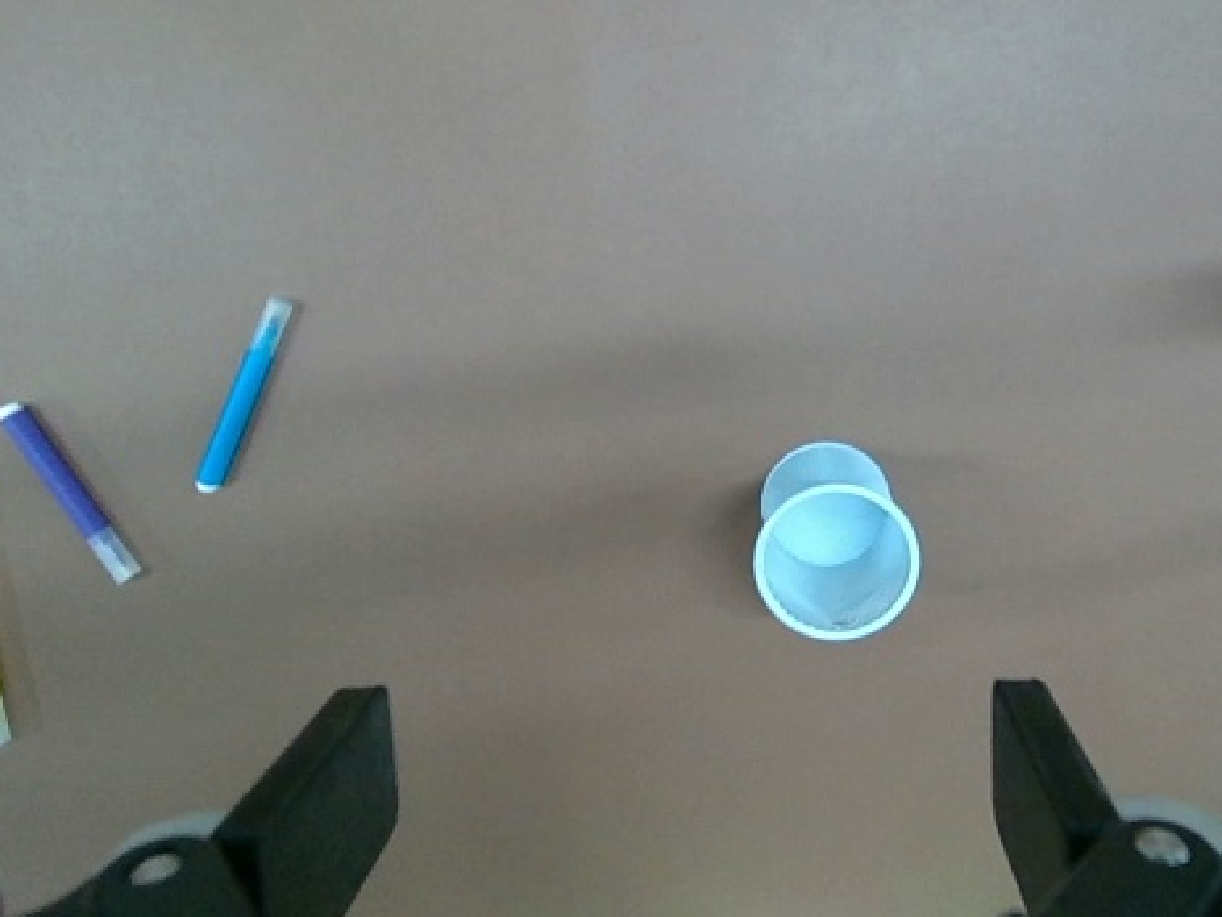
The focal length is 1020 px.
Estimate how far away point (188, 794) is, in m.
0.682
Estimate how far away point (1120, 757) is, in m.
0.669
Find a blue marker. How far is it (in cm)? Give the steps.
Location: (262, 354)
Edge pixels: (206, 490), (283, 300)
Apparent size = √((283 − 206)² + (490 − 300)²) = 205 px
Physical size ≈ 13.3 cm
Distance = focal length × physical size / apparent size = 1020 × 13.3 / 205 = 66.2 cm
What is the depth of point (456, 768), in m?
0.677
